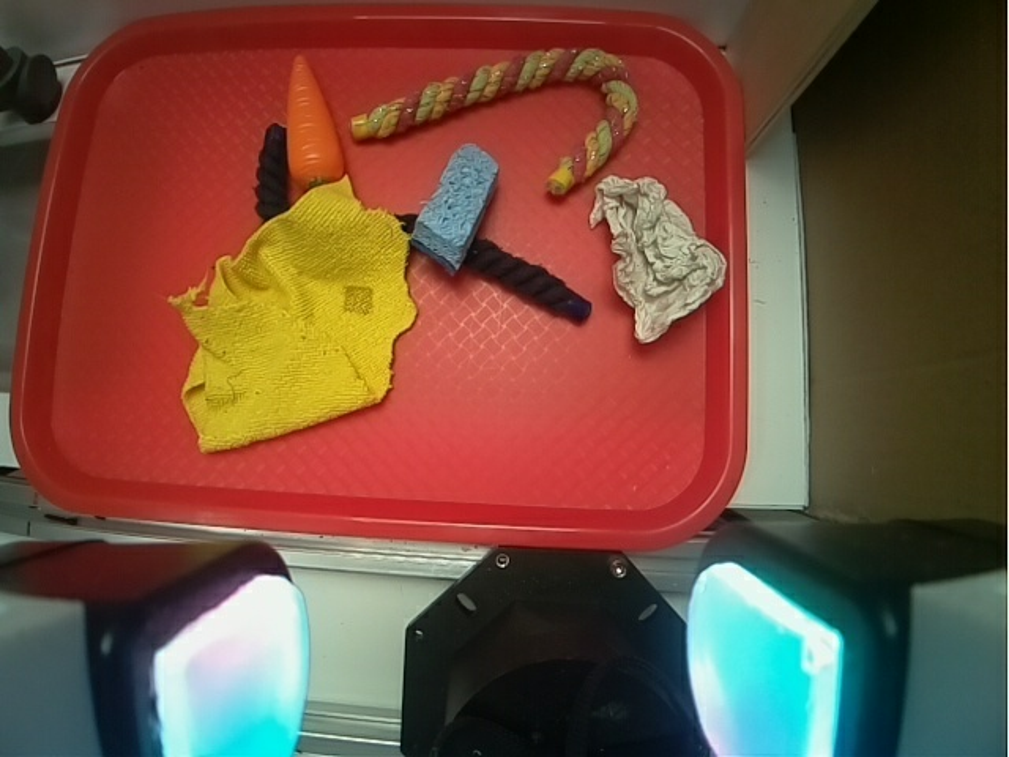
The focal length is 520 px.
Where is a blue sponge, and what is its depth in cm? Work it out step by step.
Location: (456, 205)
Edge pixels: (432, 195), (481, 217)
Apparent span = sqrt((481 - 432)**2 + (217 - 195)**2) = 54 px
Physical span ~ 2.7 cm
Distance from the camera = focal length * physical span / apparent span = 520 * 2.7 / 54 = 26.0 cm
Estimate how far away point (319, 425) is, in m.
0.29
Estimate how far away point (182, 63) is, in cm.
30.8
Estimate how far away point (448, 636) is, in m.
0.26
